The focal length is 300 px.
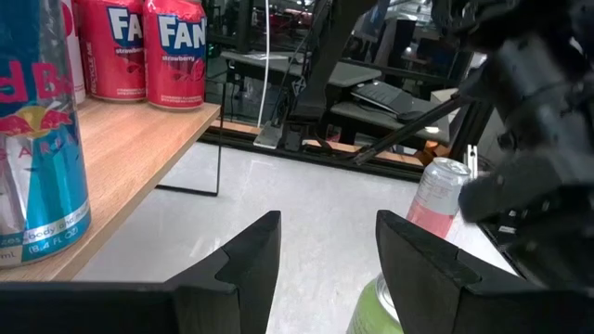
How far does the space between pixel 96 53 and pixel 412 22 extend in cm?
342.9

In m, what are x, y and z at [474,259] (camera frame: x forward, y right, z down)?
(0.068, 0.040, 0.020)

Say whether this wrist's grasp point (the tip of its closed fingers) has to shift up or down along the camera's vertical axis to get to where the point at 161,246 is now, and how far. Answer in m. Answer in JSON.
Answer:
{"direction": "down", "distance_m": 0.071}

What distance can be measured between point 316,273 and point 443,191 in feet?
0.694

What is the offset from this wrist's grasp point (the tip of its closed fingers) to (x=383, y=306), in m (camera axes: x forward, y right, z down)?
(0.076, 0.042, 0.066)

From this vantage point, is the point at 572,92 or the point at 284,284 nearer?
the point at 572,92

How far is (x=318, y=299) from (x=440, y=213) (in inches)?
8.78

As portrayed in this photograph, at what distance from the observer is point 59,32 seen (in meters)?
0.111

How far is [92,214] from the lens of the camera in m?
0.163

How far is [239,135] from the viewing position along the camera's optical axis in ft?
2.262

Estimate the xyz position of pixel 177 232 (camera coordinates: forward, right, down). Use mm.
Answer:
(381, -155, 79)

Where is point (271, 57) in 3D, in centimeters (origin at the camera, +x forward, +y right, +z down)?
(104.8, -9.9, -39.2)

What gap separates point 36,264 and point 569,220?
242 mm

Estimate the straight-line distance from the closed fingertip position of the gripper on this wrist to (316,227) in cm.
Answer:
34.2

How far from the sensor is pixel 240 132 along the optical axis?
709 mm

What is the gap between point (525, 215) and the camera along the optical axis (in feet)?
0.496

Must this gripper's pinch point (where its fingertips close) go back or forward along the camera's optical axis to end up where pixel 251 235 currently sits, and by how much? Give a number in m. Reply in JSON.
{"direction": "back", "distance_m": 0.027}

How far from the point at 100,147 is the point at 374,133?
2.483 feet

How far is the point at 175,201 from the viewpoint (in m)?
0.438

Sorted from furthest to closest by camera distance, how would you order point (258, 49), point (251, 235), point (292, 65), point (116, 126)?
point (258, 49)
point (292, 65)
point (116, 126)
point (251, 235)

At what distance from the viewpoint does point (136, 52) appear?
1.037 feet

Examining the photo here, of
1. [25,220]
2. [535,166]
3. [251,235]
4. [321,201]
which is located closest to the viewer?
[251,235]

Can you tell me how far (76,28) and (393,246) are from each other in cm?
35.0

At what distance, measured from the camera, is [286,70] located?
942 mm

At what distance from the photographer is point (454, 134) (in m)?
0.644

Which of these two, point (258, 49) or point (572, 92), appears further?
point (258, 49)

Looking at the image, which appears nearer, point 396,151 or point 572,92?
point 572,92
